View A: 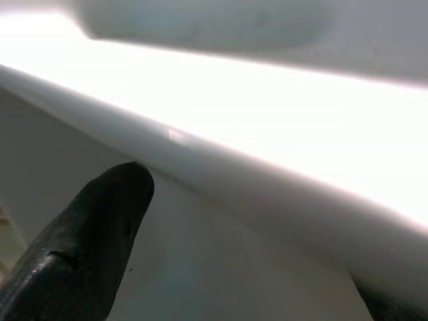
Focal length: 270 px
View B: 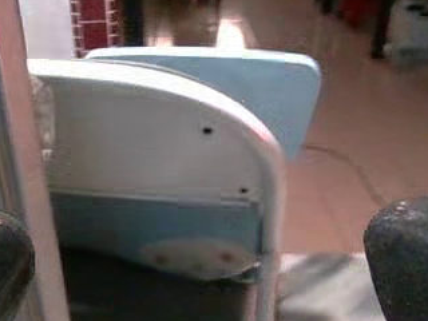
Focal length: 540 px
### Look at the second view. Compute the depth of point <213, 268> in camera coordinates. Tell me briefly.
Roughly 68.2 cm.

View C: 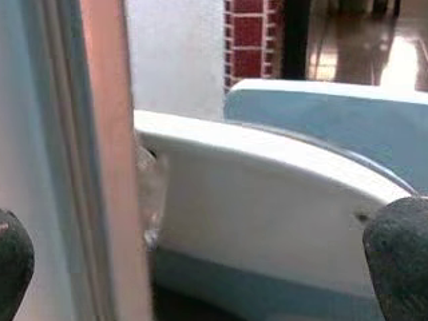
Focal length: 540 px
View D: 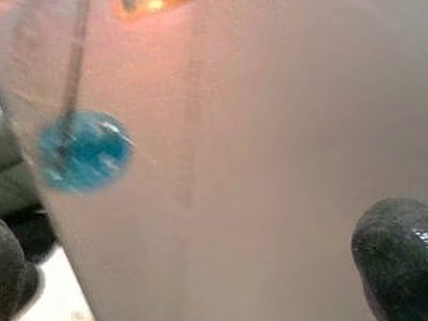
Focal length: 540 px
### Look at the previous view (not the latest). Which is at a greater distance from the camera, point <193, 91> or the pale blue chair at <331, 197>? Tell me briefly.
Point <193, 91> sits farther back.

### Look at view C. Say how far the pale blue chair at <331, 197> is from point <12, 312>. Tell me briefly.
~28.3 cm

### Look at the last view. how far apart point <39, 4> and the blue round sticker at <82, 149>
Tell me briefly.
They're about 11.5 cm apart.

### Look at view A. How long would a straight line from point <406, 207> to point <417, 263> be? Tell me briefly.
Roughly 3.0 cm.

